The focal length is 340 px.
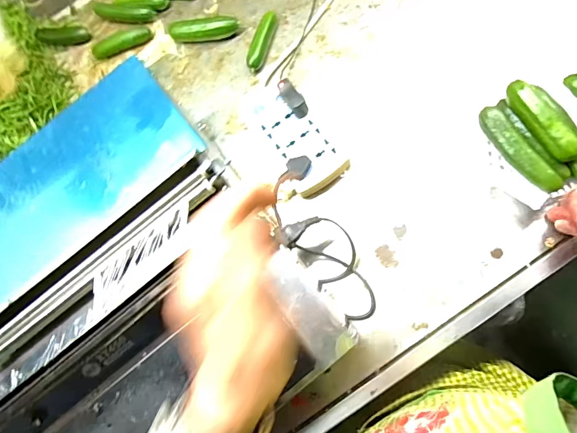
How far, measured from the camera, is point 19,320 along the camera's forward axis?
0.395m

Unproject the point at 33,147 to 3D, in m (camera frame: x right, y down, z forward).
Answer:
(-0.309, -0.084, 0.440)

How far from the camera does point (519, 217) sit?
1.493 ft

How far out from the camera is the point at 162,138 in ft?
1.326

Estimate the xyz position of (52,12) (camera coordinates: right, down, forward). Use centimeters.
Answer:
(-47.5, -41.5, 72.9)

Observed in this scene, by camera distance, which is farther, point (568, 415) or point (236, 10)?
point (236, 10)

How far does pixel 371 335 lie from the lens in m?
0.460

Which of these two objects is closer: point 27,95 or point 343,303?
point 343,303

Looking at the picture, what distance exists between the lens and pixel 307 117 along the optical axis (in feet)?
1.728

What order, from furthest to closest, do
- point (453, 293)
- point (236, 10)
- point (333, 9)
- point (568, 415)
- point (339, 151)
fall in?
point (236, 10)
point (333, 9)
point (339, 151)
point (453, 293)
point (568, 415)

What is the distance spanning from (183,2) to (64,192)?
475 millimetres

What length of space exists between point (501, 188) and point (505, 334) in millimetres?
866

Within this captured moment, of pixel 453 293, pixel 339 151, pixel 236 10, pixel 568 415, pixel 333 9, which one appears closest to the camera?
pixel 568 415

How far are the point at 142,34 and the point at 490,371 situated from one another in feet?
2.674

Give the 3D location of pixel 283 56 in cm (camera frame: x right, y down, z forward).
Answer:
(-0.6, -27.6, 59.5)

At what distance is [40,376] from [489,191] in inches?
22.84

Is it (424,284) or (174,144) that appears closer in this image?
(174,144)

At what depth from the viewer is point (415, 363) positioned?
0.433 metres

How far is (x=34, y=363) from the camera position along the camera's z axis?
375 millimetres

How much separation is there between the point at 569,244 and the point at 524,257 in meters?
0.052

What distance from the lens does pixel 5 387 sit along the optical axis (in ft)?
1.240

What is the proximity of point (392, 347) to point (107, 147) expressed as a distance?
1.428ft

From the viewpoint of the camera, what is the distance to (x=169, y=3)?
673 millimetres
